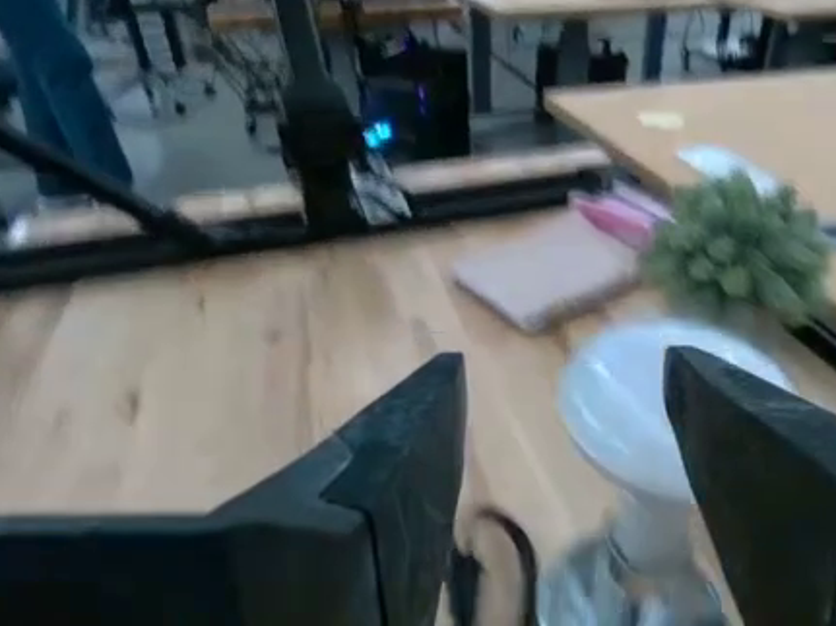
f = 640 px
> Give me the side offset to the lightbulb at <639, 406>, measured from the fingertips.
right by 3.9 centimetres
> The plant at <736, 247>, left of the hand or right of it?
right
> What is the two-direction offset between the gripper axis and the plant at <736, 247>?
right by 15.8 centimetres, down by 8.4 centimetres
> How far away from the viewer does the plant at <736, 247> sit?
46.1 centimetres
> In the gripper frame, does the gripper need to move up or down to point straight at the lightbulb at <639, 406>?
down
